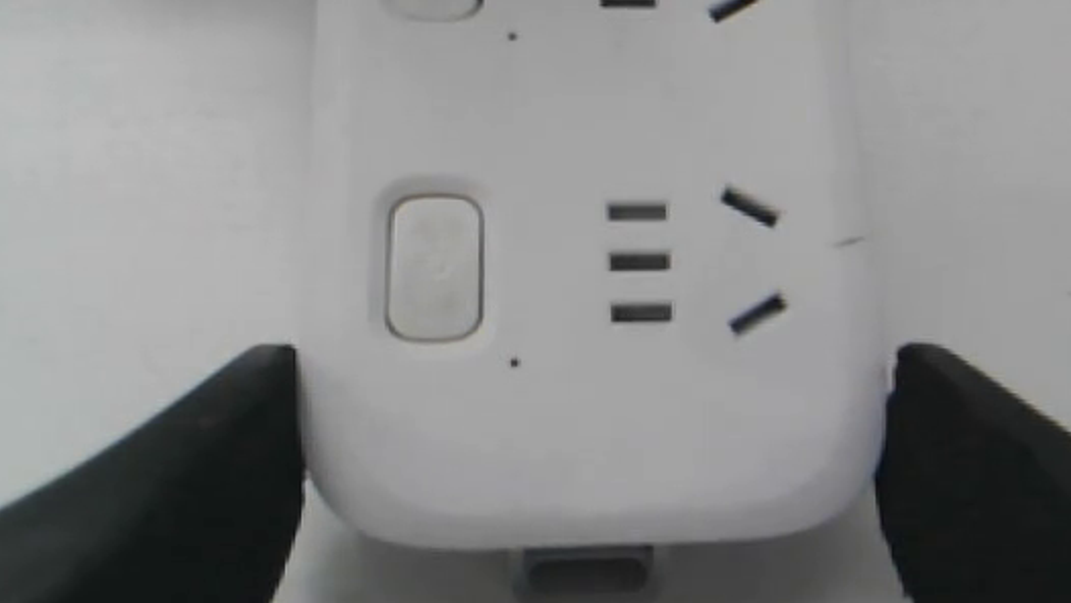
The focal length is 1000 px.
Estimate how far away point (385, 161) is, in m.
0.127
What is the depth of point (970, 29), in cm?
17.3
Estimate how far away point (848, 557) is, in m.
0.145
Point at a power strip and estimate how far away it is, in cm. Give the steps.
Position in the image: (591, 329)
Edges: (314, 148), (854, 148)
Span in pixels = 854 − 314 = 540 px
Physical span ≈ 7.0 cm
Depth = focal length × physical span ÷ span in pixels = 1000 × 7.0 ÷ 540 = 13.0 cm
